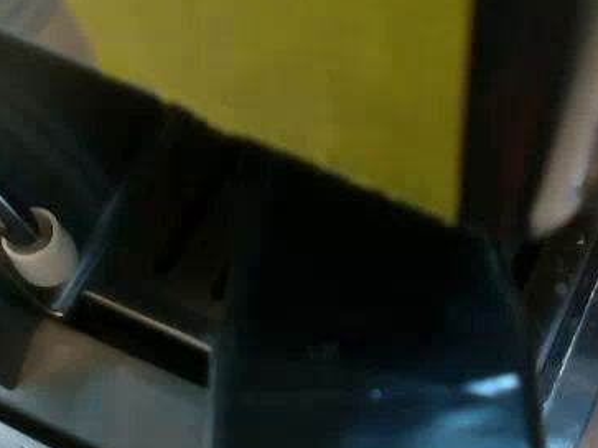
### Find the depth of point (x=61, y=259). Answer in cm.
22.7 cm

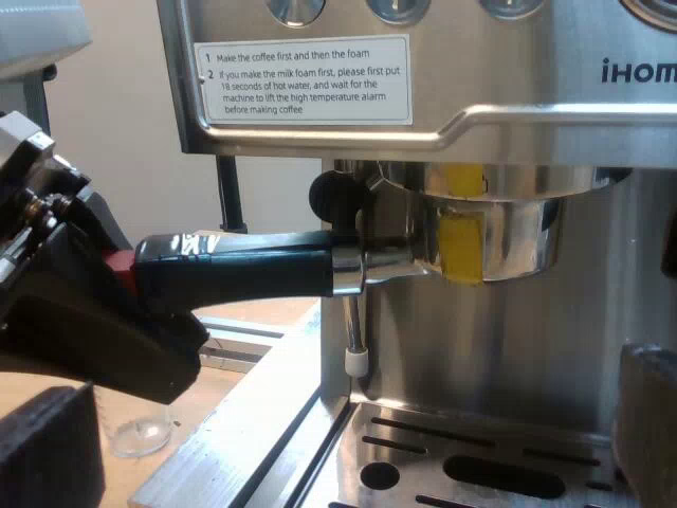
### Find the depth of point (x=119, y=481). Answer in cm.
40.8 cm

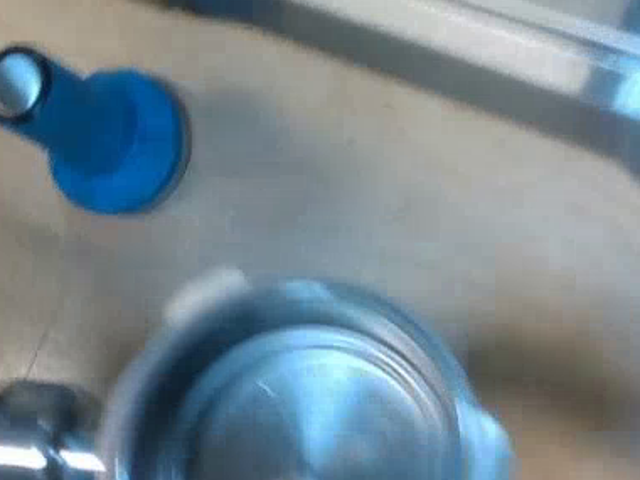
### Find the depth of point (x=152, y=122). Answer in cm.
35.4 cm

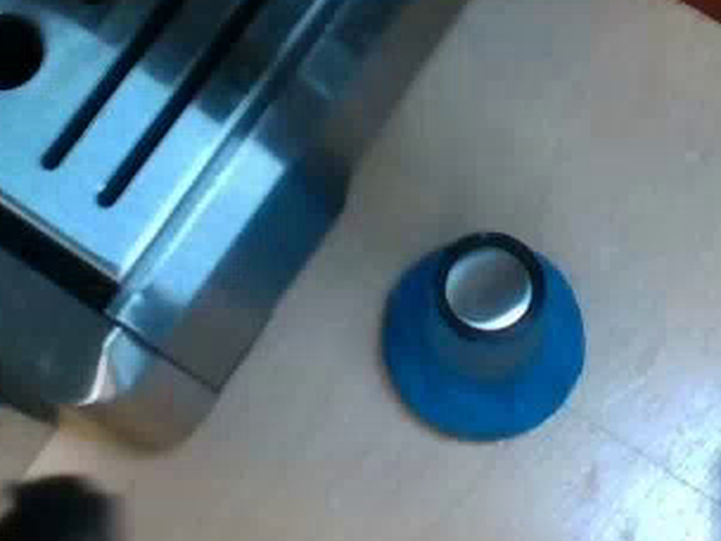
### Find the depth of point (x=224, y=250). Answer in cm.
32.7 cm

